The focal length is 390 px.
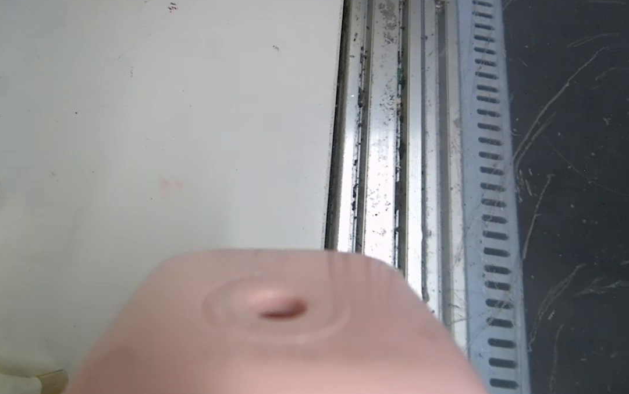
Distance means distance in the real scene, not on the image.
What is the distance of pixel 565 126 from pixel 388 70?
14.1cm

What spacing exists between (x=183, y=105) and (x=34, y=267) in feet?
0.451

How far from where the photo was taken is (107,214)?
0.803 ft

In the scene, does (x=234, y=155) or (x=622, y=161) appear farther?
(x=622, y=161)

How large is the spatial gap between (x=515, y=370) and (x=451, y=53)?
0.718ft

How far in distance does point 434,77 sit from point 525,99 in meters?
0.073

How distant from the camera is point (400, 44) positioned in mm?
327

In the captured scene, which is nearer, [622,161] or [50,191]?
[50,191]

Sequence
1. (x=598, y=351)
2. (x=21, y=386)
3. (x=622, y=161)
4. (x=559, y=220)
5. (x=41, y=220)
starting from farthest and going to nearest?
(x=622, y=161) → (x=559, y=220) → (x=598, y=351) → (x=41, y=220) → (x=21, y=386)

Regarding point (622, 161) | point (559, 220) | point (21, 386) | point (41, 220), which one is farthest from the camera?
point (622, 161)

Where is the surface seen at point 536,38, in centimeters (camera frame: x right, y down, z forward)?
(18.2, -12.3, 33.9)

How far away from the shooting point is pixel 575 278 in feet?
0.939

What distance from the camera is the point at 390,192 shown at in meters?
0.282

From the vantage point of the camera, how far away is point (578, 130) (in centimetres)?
32.0

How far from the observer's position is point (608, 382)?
270 mm

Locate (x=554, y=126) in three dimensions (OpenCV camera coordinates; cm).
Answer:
(18.2, -5.1, 31.8)

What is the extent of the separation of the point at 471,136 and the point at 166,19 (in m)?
0.248

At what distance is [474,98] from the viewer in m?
0.314

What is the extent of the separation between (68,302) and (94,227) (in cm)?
4.5

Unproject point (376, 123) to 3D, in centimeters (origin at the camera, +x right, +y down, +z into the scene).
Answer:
(4.5, -5.2, 29.6)

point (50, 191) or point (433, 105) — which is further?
point (433, 105)

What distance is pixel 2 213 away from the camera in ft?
0.765

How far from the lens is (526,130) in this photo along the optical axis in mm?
313
